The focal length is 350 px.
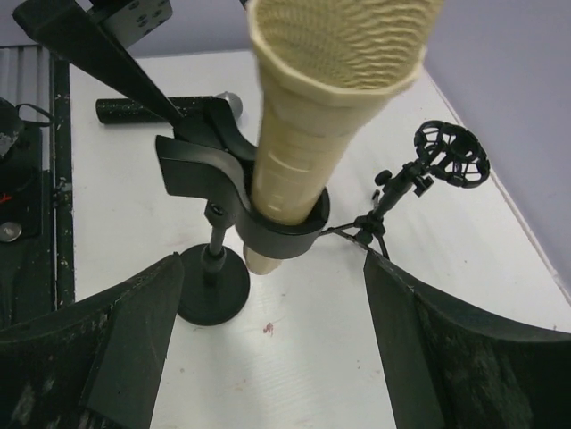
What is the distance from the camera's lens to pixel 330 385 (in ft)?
1.451

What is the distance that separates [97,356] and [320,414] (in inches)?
16.10

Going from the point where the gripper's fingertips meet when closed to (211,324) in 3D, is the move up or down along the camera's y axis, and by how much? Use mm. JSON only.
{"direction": "down", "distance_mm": 119}

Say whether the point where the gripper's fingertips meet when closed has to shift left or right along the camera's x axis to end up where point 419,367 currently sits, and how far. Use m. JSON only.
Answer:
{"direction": "right", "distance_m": 0.040}

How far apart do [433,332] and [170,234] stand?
18.52 inches

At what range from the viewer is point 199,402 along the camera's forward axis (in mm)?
413

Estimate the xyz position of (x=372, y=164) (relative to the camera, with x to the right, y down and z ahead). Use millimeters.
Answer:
(150, -92, 620)

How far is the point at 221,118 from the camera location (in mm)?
196

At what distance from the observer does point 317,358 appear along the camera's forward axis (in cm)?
45.5

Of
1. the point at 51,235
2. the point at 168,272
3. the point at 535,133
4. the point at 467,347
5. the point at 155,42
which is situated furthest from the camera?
the point at 155,42

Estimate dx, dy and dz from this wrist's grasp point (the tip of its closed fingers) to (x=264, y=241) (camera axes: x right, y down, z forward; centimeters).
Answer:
(-0.6, -0.6, 3.9)

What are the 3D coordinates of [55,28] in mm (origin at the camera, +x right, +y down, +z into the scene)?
(-89, -72, 133)

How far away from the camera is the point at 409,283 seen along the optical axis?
0.106 m

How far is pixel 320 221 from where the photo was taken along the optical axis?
0.189 meters

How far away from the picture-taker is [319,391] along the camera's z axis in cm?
43.7

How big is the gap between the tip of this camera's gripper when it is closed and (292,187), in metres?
0.035

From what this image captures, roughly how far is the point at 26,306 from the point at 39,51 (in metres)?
0.472

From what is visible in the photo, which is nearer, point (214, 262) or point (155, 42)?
point (214, 262)

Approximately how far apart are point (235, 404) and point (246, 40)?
26.77 inches

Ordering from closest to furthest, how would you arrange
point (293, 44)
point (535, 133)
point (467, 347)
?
point (467, 347) → point (293, 44) → point (535, 133)

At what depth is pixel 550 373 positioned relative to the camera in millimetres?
48

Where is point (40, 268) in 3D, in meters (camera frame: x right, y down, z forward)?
(-0.326, 0.069, 0.457)

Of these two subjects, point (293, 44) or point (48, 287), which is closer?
point (293, 44)

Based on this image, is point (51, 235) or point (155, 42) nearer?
point (51, 235)

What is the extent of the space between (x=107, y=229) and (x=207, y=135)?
14.66 inches

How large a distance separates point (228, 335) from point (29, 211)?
12.92 inches

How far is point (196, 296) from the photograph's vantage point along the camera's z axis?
1.496 feet
